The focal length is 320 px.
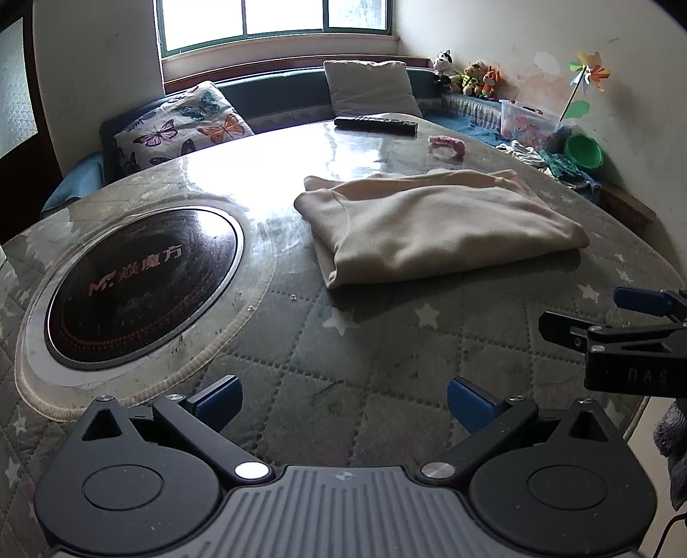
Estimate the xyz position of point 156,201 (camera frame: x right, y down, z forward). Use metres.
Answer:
(-0.262, -0.139, 0.370)

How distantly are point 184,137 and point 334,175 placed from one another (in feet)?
4.103

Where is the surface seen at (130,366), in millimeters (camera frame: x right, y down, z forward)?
(-152, 46, 186)

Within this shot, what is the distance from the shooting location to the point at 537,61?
1287 mm

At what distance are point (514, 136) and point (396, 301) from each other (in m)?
1.856

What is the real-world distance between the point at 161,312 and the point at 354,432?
0.176m

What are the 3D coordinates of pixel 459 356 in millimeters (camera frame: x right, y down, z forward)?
(72, 35, 191)

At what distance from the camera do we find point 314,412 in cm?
16.7

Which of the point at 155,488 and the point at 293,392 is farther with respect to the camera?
the point at 293,392

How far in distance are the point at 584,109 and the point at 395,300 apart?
1.828 m

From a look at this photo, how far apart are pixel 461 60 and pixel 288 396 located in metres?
2.644

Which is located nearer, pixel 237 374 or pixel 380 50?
pixel 237 374

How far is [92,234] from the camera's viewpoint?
325mm

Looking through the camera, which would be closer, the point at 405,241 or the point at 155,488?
the point at 155,488

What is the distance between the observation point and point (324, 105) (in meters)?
1.705

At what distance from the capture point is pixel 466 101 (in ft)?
5.785

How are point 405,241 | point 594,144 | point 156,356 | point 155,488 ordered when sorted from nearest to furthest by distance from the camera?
point 155,488 < point 156,356 < point 405,241 < point 594,144

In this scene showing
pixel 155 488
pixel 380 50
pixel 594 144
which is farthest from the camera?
pixel 380 50

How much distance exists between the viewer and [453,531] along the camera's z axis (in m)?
0.042

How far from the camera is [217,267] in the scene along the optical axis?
261mm

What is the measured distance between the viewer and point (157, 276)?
0.257 meters

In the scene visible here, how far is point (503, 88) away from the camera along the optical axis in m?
1.631

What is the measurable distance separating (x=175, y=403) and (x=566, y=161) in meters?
1.763
